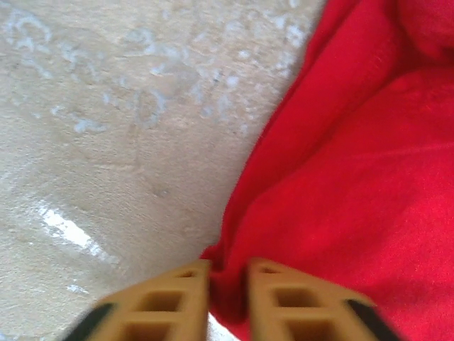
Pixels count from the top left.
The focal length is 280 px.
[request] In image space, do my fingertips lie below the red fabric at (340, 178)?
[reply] Yes.
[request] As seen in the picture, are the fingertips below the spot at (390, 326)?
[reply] No.
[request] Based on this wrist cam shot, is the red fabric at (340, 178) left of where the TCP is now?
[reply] No.
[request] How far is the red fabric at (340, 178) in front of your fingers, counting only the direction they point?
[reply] Approximately 1.5 cm.
